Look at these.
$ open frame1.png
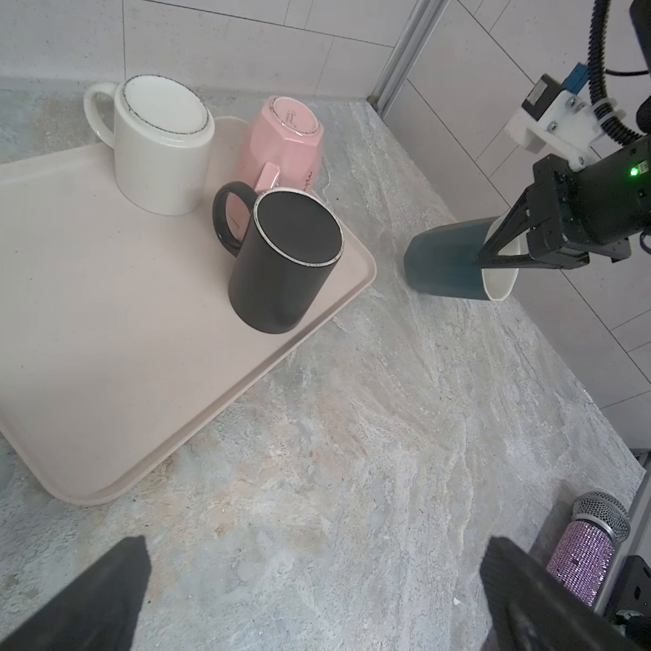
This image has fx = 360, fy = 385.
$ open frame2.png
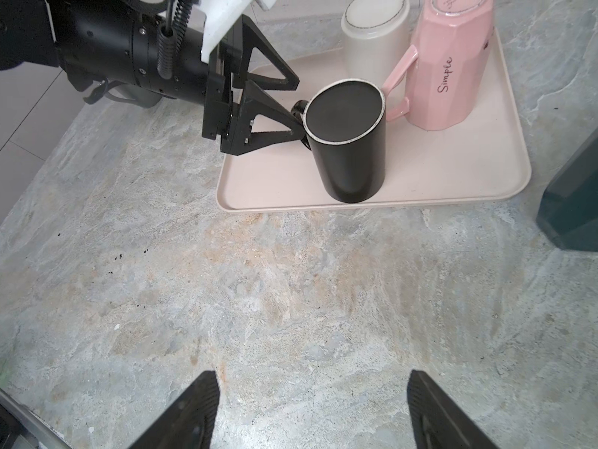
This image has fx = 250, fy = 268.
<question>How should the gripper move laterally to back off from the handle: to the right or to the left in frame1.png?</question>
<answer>right</answer>
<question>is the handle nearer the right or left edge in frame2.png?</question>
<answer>right</answer>
